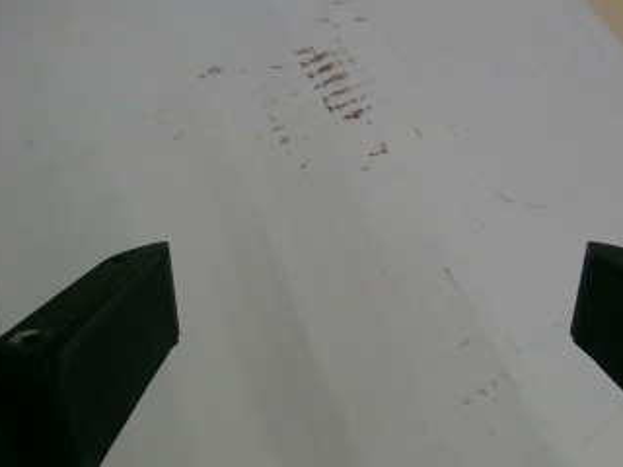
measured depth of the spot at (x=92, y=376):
66 mm
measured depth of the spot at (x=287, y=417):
221 mm
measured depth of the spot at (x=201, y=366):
227 mm
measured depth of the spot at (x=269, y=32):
319 mm
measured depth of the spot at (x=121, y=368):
74 mm
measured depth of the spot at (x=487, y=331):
247 mm
